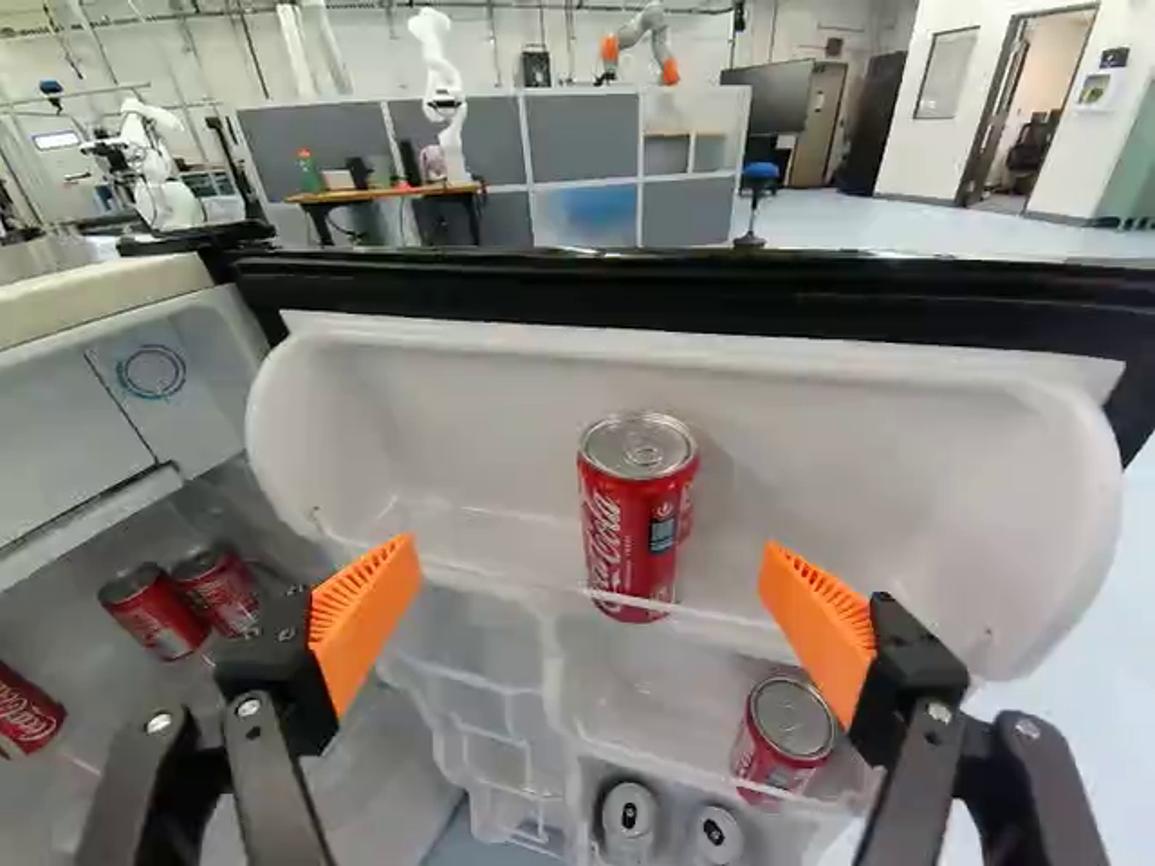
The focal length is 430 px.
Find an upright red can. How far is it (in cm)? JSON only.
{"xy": [632, 524], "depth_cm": 19.0}
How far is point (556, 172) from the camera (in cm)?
316.7
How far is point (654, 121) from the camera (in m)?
3.216
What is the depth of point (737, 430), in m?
0.215
